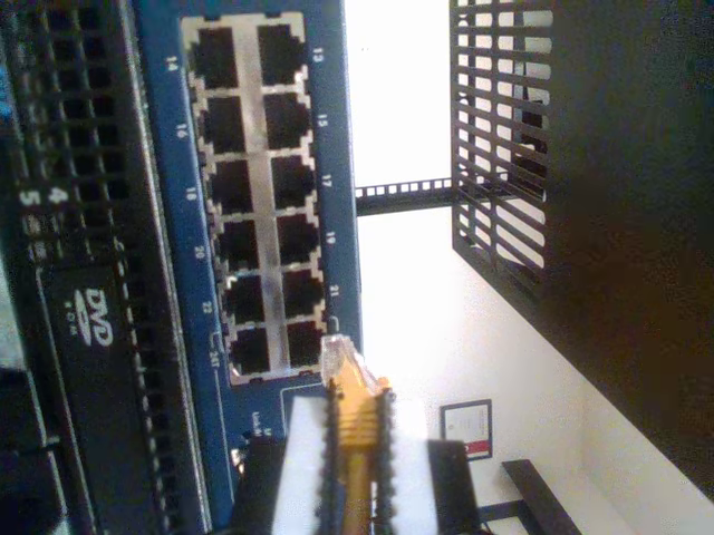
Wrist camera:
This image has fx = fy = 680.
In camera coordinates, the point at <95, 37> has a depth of 13.1 cm.
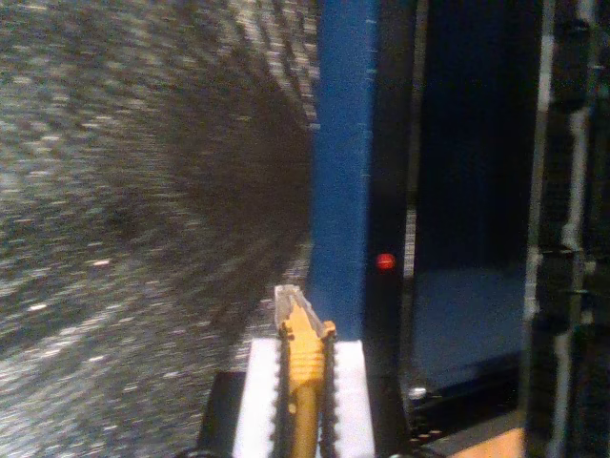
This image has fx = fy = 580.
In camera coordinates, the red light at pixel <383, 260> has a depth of 40.2 cm.
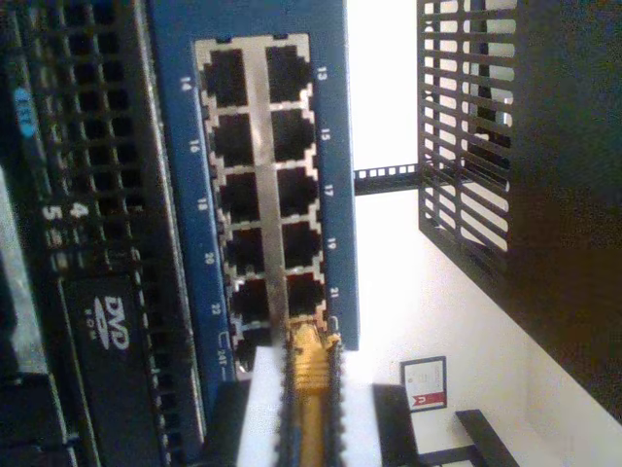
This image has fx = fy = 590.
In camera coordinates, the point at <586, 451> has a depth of 296.1 cm.
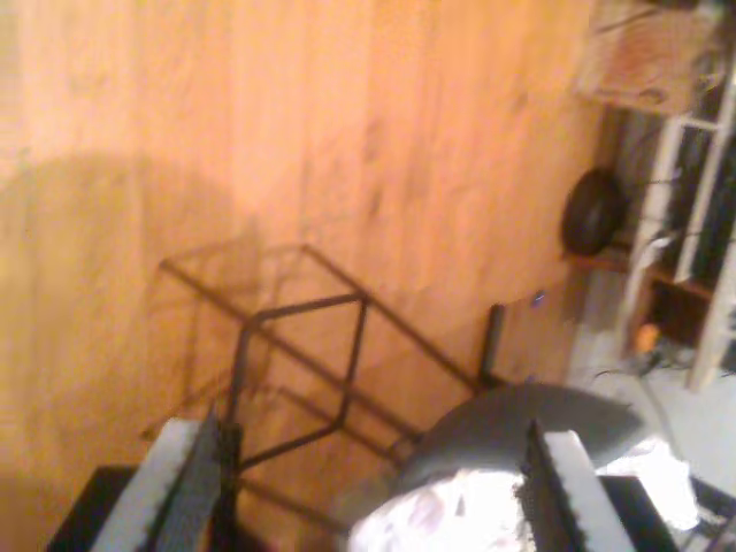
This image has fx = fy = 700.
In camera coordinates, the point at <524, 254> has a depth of 74.9 cm.
